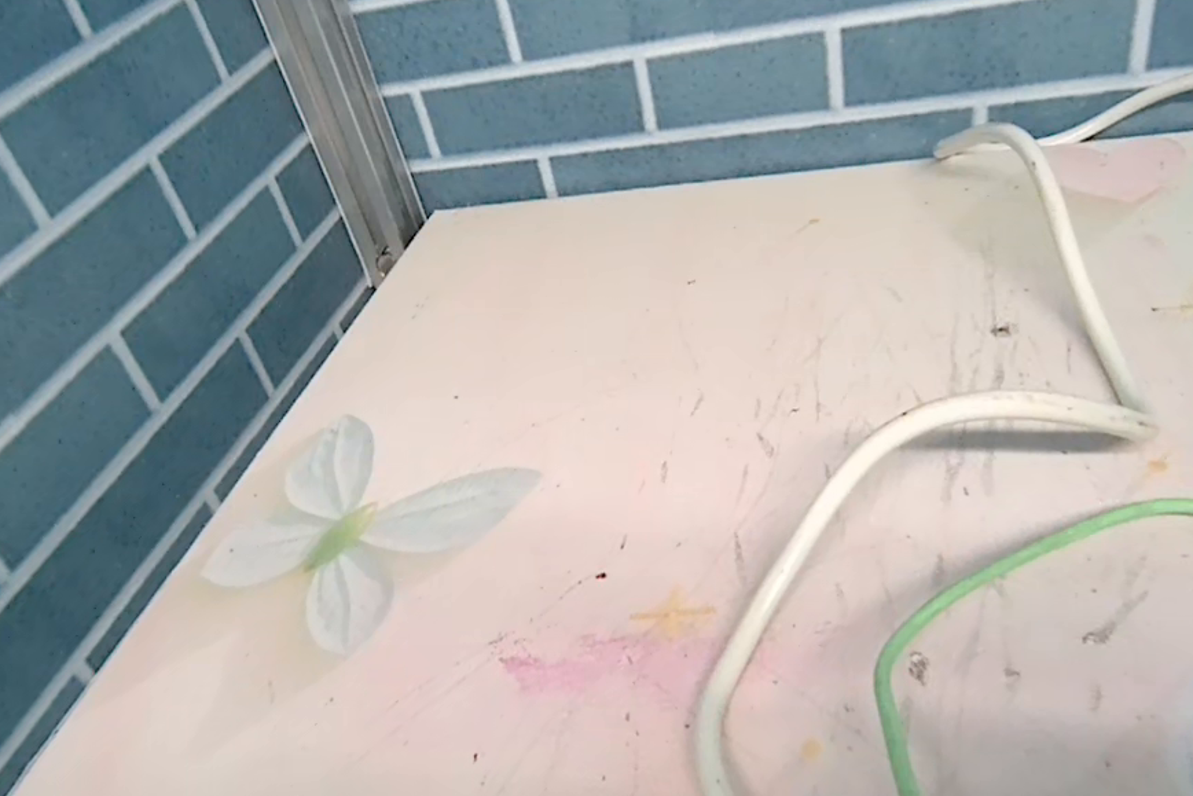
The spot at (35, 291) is 7.7 centimetres above the table.
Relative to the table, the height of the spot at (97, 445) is 1.8 centimetres.
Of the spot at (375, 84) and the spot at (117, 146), the spot at (375, 84) is lower.
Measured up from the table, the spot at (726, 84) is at 2.8 centimetres.
